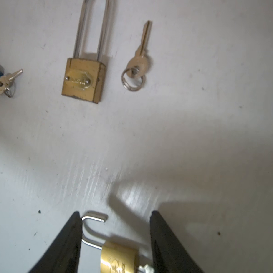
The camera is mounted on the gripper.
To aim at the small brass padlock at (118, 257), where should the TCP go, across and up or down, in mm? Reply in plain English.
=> 2 millimetres right and 28 millimetres down, roughly.
